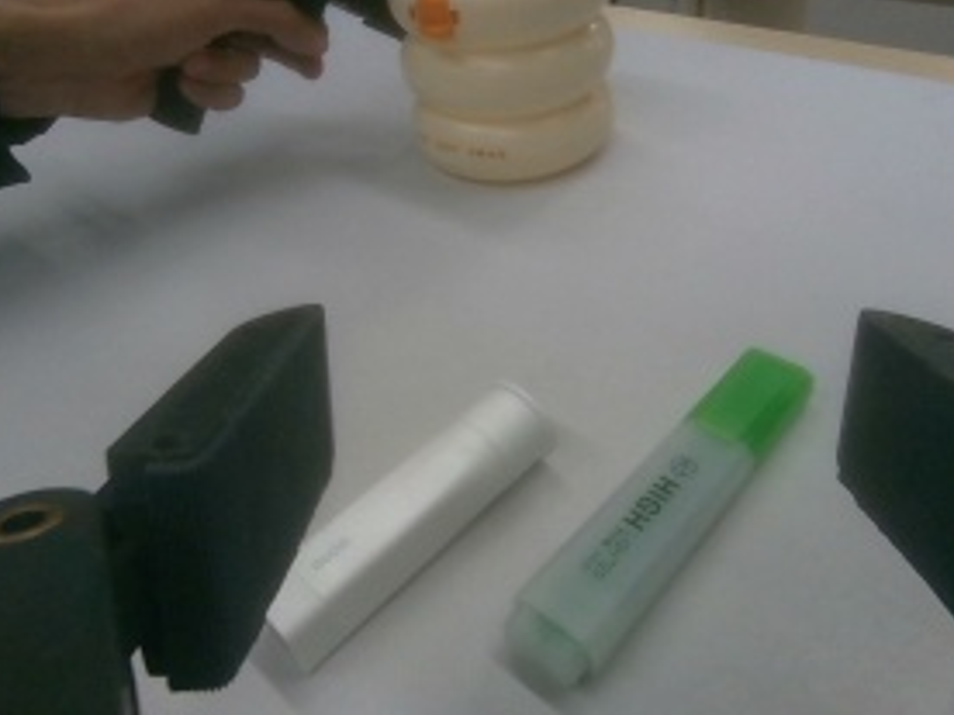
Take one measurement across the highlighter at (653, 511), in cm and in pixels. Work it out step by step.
Actual size: about 2.3 cm
Edge pixels: (621, 486), (694, 544)
Size in pixels = sqrt((694 - 621)^2 + (544 - 486)^2) = 93 px
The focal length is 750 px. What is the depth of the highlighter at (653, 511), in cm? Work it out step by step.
Depth = focal length * actual size / size in pixels = 750 * 2.3 / 93 = 18.5 cm
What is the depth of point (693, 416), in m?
0.220
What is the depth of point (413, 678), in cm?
17.9
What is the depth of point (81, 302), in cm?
31.5
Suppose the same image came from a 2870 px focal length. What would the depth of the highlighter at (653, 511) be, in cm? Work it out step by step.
Depth = focal length * actual size / size in pixels = 2870 * 2.3 / 93 = 71.0 cm
